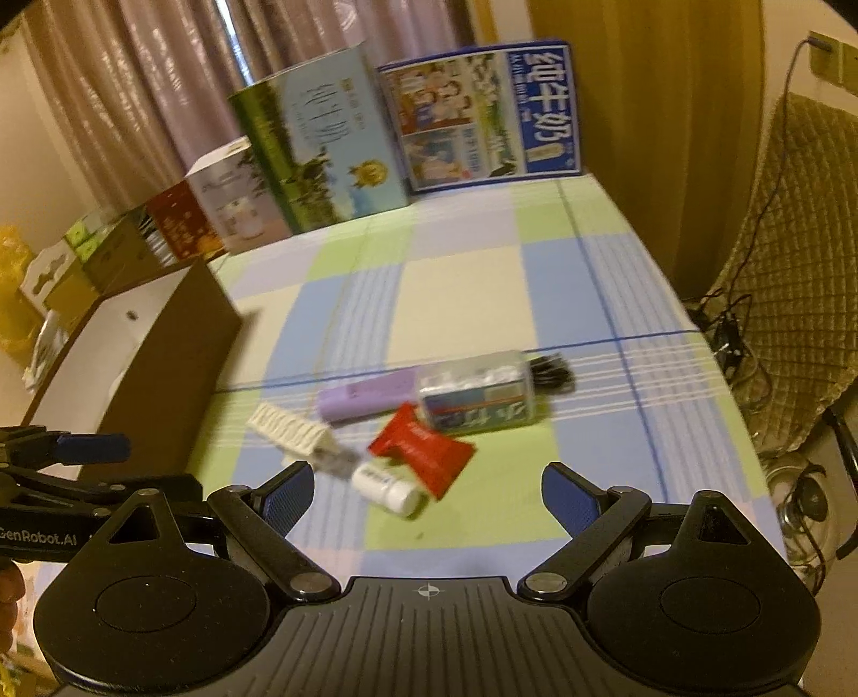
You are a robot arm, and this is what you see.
open gripper how much for the white bottle seen at (385, 490), in inches? Format: JSON Answer: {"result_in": 0.9}
Could you estimate how far the red sachet is from the camera, in inches? Format: JSON Answer: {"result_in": 11.2}
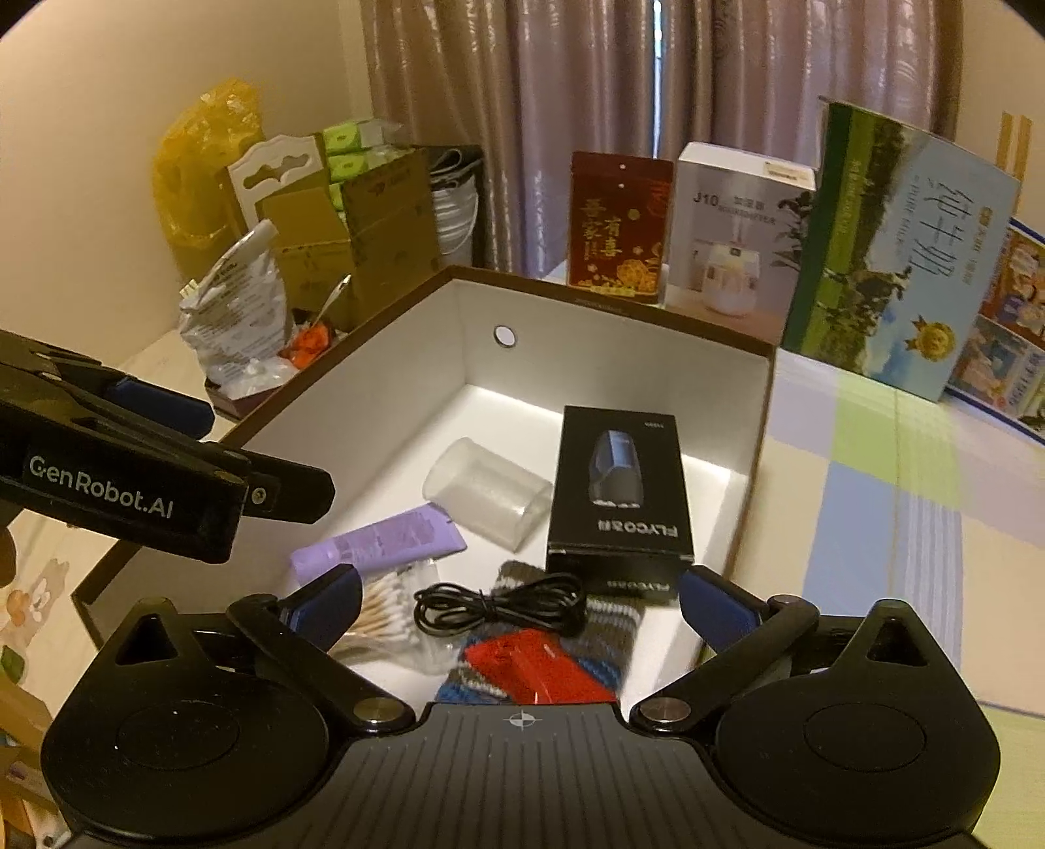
open gripper how much for the box seen at (618, 529), in inches? Format: JSON Answer: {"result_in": 3.0}
Could you estimate how far the box seen at (618, 529) is from the camera, in inches? Format: JSON Answer: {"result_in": 9.8}
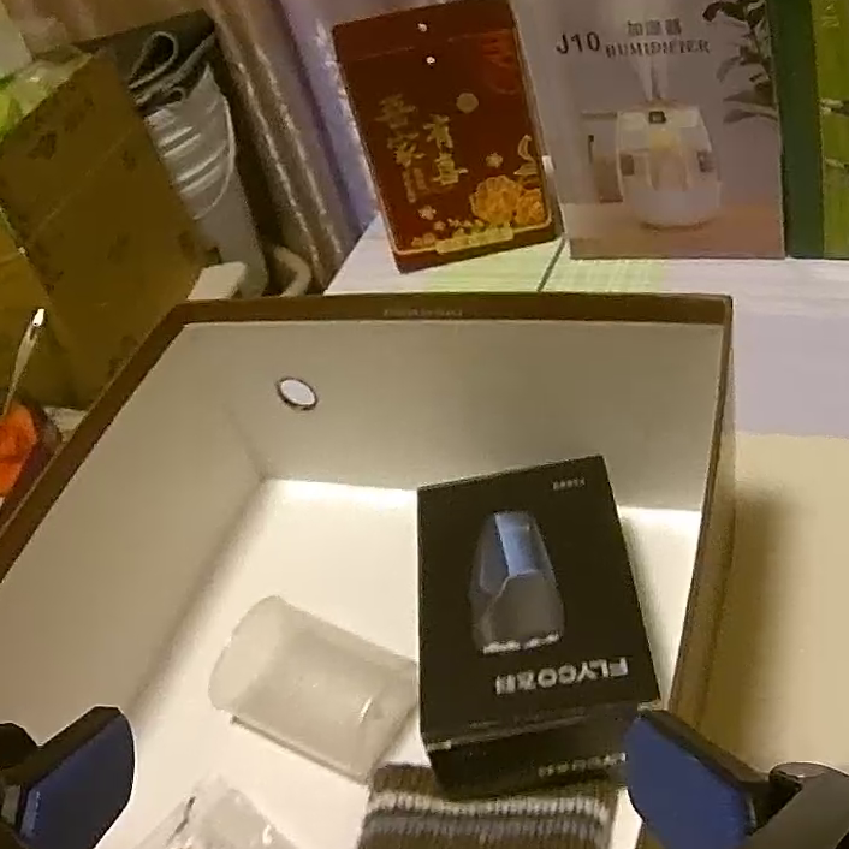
open gripper how much for the black FLYCO box, in inches? Format: JSON Answer: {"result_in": 3.0}
Could you estimate how far the black FLYCO box is from the camera, in inches? Format: JSON Answer: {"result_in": 11.2}
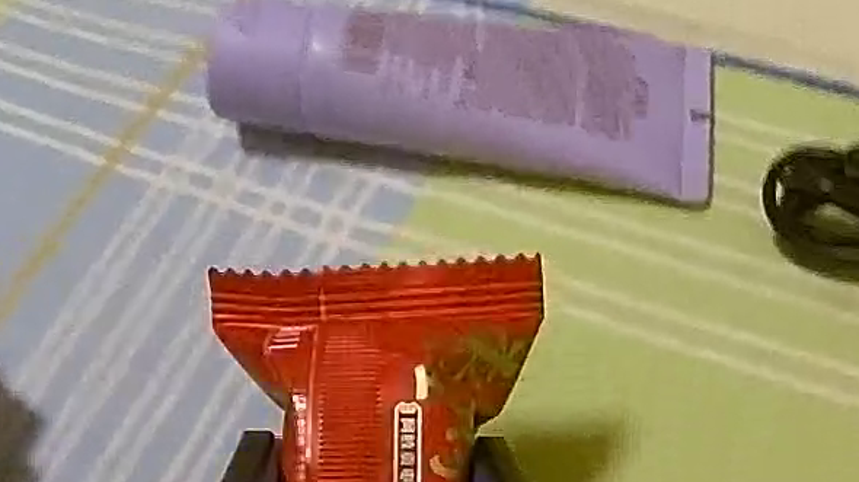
open gripper how much for the tube seen at (581, 104), in inches? Format: JSON Answer: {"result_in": 1.2}
Could you estimate how far the red snack packet seen at (388, 366) is from the camera, in inches? Format: JSON Answer: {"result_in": 5.2}
